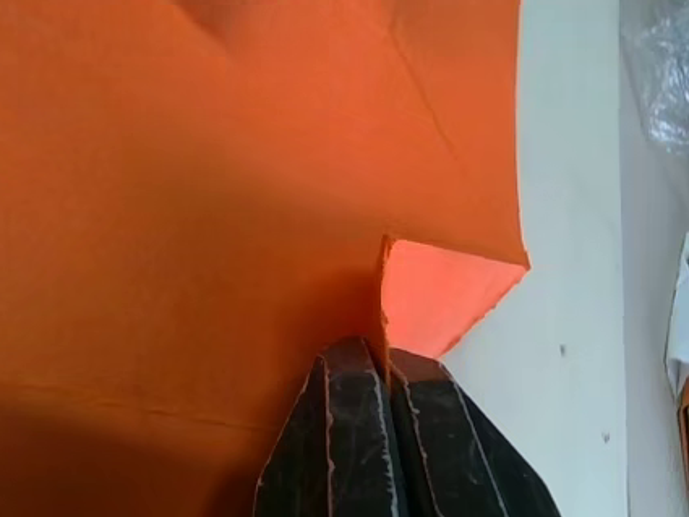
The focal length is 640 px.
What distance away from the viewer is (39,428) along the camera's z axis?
74 millimetres

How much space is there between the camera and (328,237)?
116mm

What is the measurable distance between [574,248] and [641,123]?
0.144 metres

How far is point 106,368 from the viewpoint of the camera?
0.081 m

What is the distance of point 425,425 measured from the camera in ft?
0.231

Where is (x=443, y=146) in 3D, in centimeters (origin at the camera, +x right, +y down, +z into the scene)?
(2.4, -2.7, 15.4)

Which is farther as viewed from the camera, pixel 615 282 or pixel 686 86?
pixel 686 86

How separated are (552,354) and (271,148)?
4.61 inches

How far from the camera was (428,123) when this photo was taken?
0.151 metres

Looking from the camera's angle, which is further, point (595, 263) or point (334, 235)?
point (595, 263)

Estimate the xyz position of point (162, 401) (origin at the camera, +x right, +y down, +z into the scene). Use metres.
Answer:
(-0.024, 0.019, 0.084)

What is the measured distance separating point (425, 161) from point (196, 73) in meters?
0.062

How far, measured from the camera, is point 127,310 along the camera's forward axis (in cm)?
8.4

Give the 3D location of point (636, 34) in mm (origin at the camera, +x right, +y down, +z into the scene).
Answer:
(152, -116, 336)

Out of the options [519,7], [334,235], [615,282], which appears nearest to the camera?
[334,235]

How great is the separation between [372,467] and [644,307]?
253 mm

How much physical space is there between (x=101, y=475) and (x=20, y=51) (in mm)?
56

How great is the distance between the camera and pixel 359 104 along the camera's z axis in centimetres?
13.2

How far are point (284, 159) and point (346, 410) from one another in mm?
54

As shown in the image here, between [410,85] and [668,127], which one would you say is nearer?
[410,85]

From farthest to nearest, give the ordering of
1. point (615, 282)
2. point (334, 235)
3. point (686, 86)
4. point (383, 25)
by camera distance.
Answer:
point (686, 86) > point (615, 282) > point (383, 25) > point (334, 235)

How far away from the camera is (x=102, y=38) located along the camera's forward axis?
9.2cm

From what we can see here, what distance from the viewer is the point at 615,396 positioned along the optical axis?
23.1 centimetres
